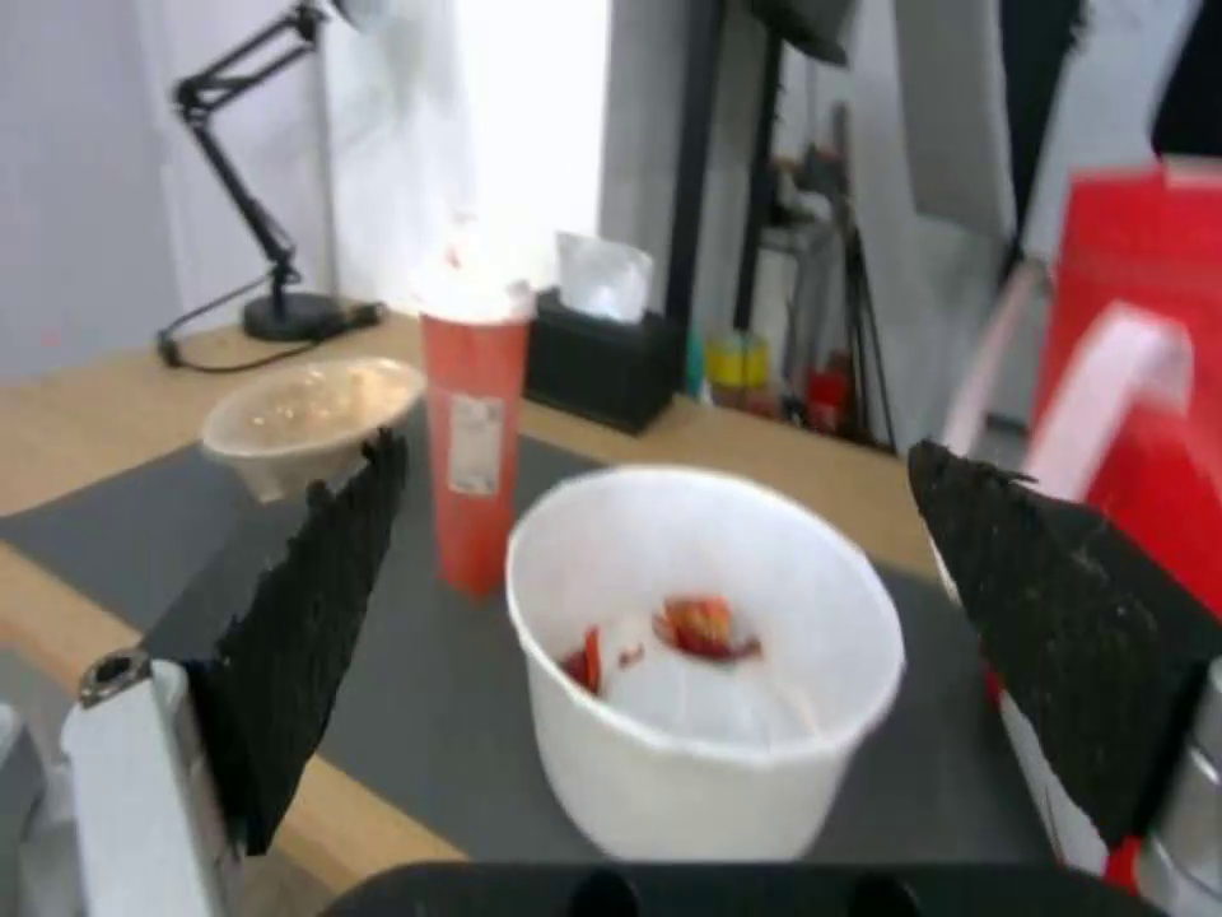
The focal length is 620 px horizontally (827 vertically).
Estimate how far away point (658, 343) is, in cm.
77.8
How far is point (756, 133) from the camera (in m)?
1.375
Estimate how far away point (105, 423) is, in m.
0.675
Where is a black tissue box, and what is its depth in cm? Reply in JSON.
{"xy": [612, 373], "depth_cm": 76.5}
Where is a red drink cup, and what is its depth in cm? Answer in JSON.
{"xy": [472, 358], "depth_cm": 43.2}
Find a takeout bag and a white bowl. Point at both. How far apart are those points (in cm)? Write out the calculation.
Takeout bag: at (1127, 443), depth: about 23.8 cm
White bowl: at (621, 539), depth: about 46.9 cm
Difference in the image plane: about 20.0 cm
Depth difference = 46.9 - 23.8 = 23.1 cm
Distance = sqrt(difference in the image plane^2 + depth difference^2) = sqrt(20.0^2 + 23.1^2) = 30.6 cm
